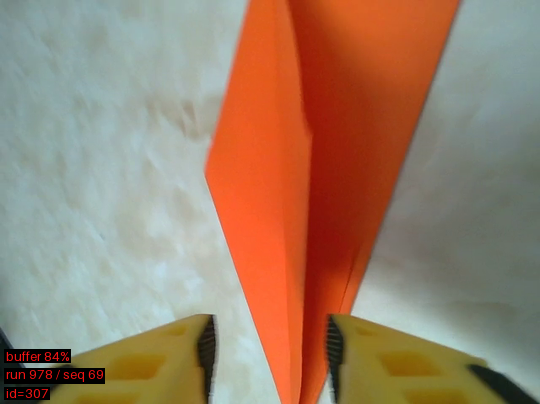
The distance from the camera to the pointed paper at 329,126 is 0.137 m.
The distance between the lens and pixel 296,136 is 0.147 m.
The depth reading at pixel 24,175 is 0.326 m.
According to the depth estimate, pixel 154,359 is 0.071 m from the camera.
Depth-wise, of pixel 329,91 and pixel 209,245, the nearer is pixel 329,91.
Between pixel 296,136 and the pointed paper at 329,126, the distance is 0.016 m.
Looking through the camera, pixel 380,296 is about 0.127 m away.
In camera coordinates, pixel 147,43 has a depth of 0.211 m.
